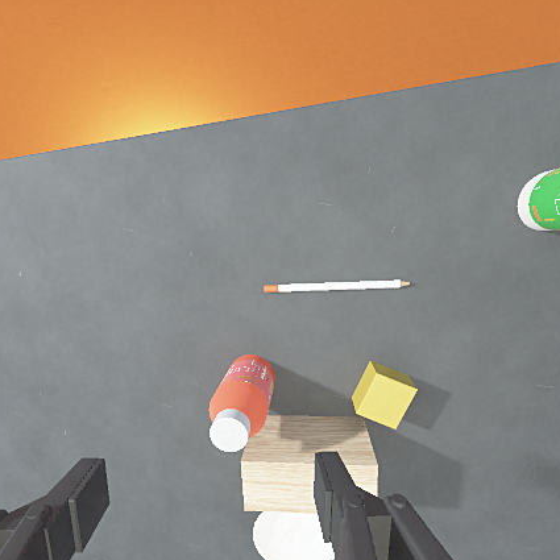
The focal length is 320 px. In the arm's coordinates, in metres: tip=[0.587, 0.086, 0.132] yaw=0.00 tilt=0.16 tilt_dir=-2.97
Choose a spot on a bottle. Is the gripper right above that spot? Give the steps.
Bottle: pixel (241, 402)
Going straight down, the gripper lands at: (269, 333)
Gap right in the image ≈ -0.012 m
Gap up in the image ≈ -0.033 m
Image right, in the arm's axes = (cos(yaw), sin(yaw)) = (cos(0.00), sin(0.00)) = (1.000, 0.000)
Image up, in the arm's axes = (-sin(yaw), cos(yaw)) = (0.000, 1.000)
Move = gap right × image right + gap up × image up = -0.012 × (1.000, 0.000) + (-0.033) × (0.000, 1.000) = (-0.012, -0.033) m
Target = tip + move = (0.587, 0.086) + (-0.012, -0.033) = (0.575, 0.053) m
Distance to move = √((-0.012)² + (-0.033)²) = 0.035 m
Lined up (within 0.02 m)? 0.035 ≥ 0.02, so no
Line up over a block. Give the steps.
Block: pixel (291, 460)
Going straight down, the gripper lands at: (269, 333)
Gap right in the image ≈ 0.029 m
Gap up in the image ≈ -0.094 m
Image right, in the arm's axes = (cos(yaw), sin(yaw)) = (cos(0.00), sin(0.00)) = (1.000, 0.000)
Image up, in the arm's axes = (-sin(yaw), cos(yaw)) = (0.000, 1.000)
Move = gap right × image right + gap up × image up = 0.029 × (1.000, 0.000) + (-0.094) × (0.000, 1.000) = (0.029, -0.094) m
Target = tip + move = (0.587, 0.086) + (0.029, -0.094) = (0.616, -0.008) m
Distance to move = √(0.029² + (-0.094)²) = 0.098 m
Lined up to begin with (within 0.02 m)? 0.098 ≥ 0.02, so no
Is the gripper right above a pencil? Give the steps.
Pencil: pixel (335, 286)
Going straight down, the gripper lands at: (269, 333)
Gap right in the image ≈ 0.065 m
Gap up in the image ≈ 0.052 m
Image right, in the arm's axes = (cos(yaw), sin(yaw)) = (cos(0.00), sin(0.00)) = (1.000, 0.000)
Image up, in the arm's axes = (-sin(yaw), cos(yaw)) = (0.000, 1.000)
Move = gap right × image right + gap up × image up = 0.065 × (1.000, 0.000) + 0.052 × (0.000, 1.000) = (0.065, 0.052) m
Target = tip + move = (0.587, 0.086) + (0.065, 0.052) = (0.652, 0.138) m
Distance to move = √(0.065² + 0.052²) = 0.083 m
Lined up (within 0.02 m)? 0.083 ≥ 0.02, so no
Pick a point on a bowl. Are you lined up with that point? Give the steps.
Bowl: pixel (291, 542)
Going straight down, the gripper lands at: (269, 333)
Gap right in the image ≈ 0.028 m
Gap up in the image ≈ -0.262 m
Image right, in the arm's axes = (cos(yaw), sin(yaw)) = (cos(0.00), sin(0.00)) = (1.000, 0.000)
Image up, in the arm's axes = (-sin(yaw), cos(yaw)) = (0.000, 1.000)
Move = gap right × image right + gap up × image up = 0.028 × (1.000, 0.000) + (-0.262) × (0.000, 1.000) = (0.028, -0.262) m
Target = tip + move = (0.587, 0.086) + (0.028, -0.262) = (0.615, -0.176) m
Distance to move = √(0.028² + (-0.262)²) = 0.263 m
Lined up (within 0.02 m)? 0.263 ≥ 0.02, so no
